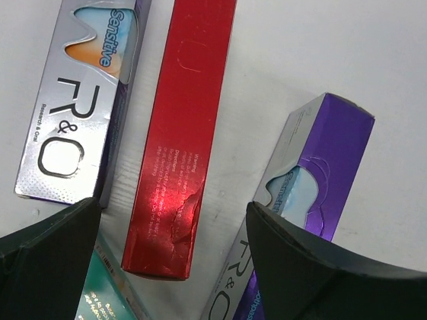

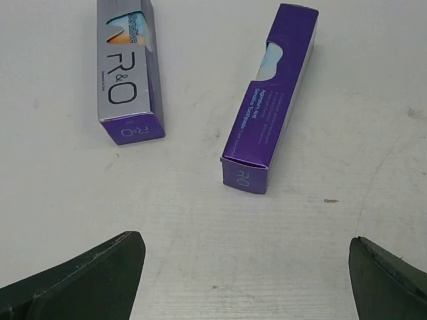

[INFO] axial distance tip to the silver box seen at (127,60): 25.0 centimetres
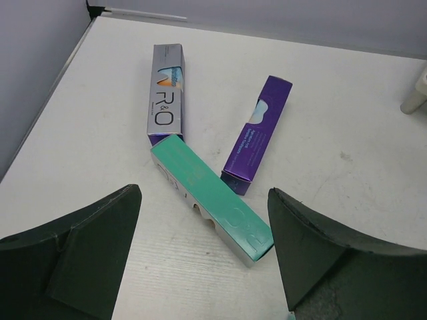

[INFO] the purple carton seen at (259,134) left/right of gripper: right
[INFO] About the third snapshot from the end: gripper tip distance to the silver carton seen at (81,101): 9.0 centimetres
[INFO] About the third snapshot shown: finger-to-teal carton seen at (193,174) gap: 17.0 centimetres
